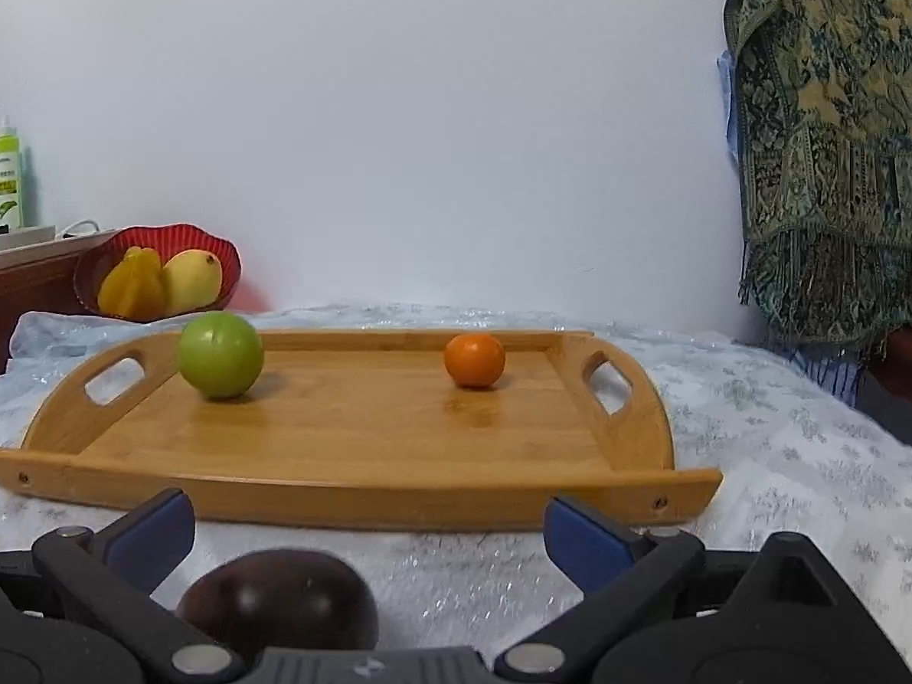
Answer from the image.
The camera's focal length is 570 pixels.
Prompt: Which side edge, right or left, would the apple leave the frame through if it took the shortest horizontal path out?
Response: left

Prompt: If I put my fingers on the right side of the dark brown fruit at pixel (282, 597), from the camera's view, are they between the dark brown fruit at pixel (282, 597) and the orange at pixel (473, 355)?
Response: yes

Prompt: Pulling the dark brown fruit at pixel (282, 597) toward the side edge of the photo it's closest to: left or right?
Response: left

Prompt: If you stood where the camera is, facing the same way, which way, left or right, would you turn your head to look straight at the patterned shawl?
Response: right

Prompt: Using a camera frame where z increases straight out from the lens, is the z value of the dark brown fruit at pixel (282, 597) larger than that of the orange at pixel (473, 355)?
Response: no

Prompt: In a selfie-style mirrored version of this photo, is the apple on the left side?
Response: no

